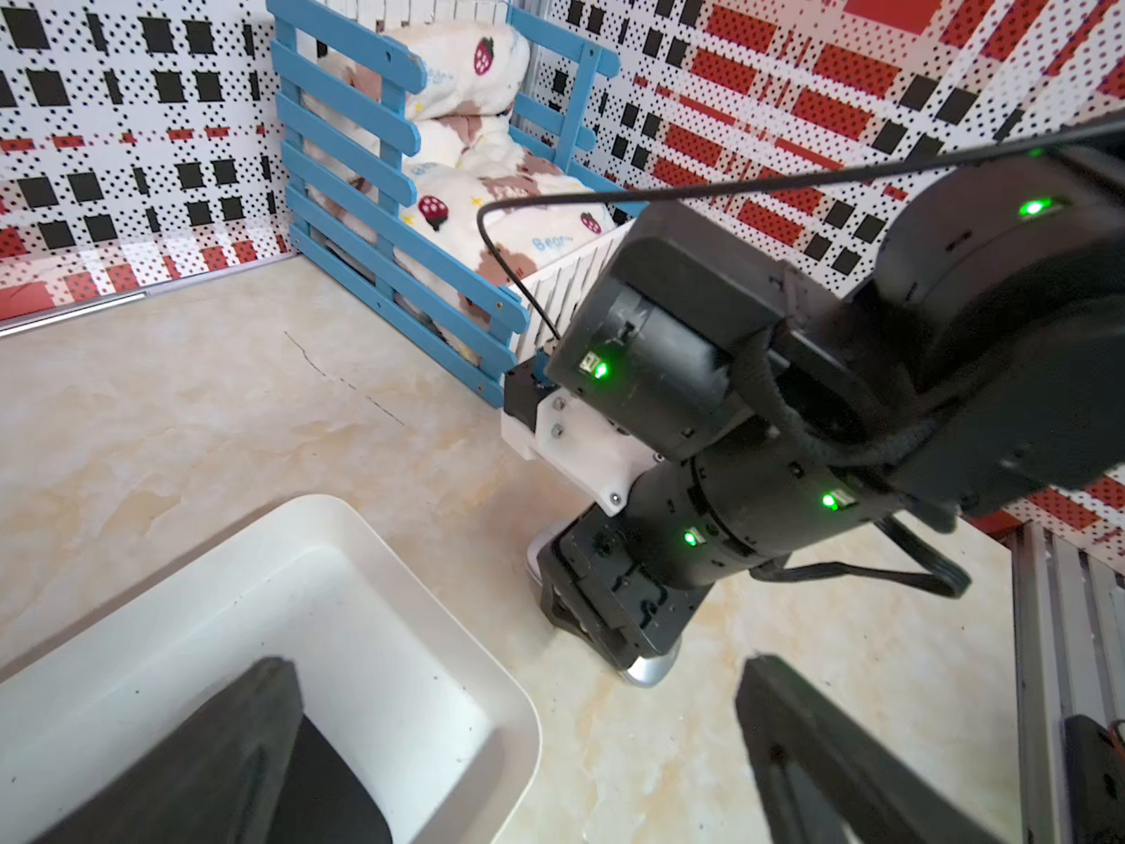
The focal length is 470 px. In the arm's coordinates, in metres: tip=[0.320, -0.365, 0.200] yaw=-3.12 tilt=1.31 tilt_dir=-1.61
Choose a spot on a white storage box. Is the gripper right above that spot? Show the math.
White storage box: pixel (342, 511)
Spot straight below the gripper: below the picture
Offset right in the picture ≈ -0.072 m
Offset up in the picture ≈ 0.138 m
Picture right, in the arm's axes = (cos(yaw), sin(yaw)) = (cos(-3.12), sin(-3.12)) = (-1.000, -0.022)
Picture up, in the arm's axes = (-sin(yaw), cos(yaw)) = (0.022, -1.000)
Move = offset right × picture right + offset up × picture up = -0.072 × (-1.000, -0.022) + 0.138 × (0.022, -1.000) = (0.075, -0.136) m
New position = tip + move = (0.320, -0.365) + (0.075, -0.136) = (0.395, -0.501) m
Length of the move = √(0.075² + (-0.136)²) = 0.155 m
Lined up (within 0.02 m)? 0.155 ≥ 0.02, so no
